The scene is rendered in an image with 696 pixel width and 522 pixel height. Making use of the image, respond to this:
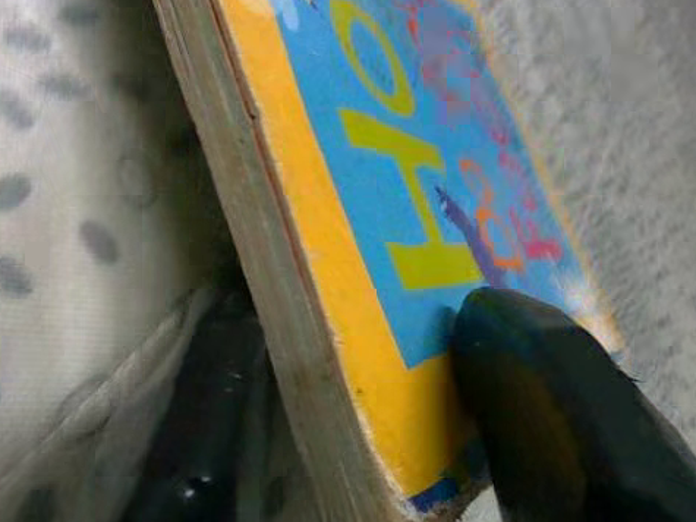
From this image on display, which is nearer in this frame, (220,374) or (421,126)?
(220,374)

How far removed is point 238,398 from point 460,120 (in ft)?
0.394

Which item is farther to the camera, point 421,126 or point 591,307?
point 591,307

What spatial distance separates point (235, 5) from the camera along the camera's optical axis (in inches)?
3.62

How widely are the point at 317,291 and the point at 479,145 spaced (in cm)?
10.9

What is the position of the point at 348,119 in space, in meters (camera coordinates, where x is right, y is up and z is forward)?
(0.000, 0.026, 0.109)

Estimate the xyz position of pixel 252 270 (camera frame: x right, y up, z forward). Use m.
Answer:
(-0.014, -0.001, 0.084)

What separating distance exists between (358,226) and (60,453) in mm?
55

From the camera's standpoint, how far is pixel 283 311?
80 millimetres

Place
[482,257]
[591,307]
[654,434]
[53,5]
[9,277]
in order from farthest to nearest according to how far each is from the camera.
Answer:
1. [591,307]
2. [482,257]
3. [53,5]
4. [9,277]
5. [654,434]

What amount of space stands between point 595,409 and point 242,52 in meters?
0.068

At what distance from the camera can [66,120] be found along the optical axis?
9.9 cm

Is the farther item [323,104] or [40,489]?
[323,104]

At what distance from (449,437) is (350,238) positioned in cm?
3.3

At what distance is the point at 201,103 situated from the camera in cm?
9.1

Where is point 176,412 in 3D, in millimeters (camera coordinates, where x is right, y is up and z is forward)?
(-19, -17, 66)

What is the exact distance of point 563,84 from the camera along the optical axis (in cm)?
29.9

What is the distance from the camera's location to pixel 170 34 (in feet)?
0.310

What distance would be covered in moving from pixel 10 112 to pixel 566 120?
0.255 m

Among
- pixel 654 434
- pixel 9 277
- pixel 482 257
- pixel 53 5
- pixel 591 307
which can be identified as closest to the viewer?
pixel 654 434

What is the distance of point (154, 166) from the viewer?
0.354 ft

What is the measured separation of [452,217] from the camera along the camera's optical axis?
13.1 cm

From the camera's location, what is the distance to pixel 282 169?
0.275ft
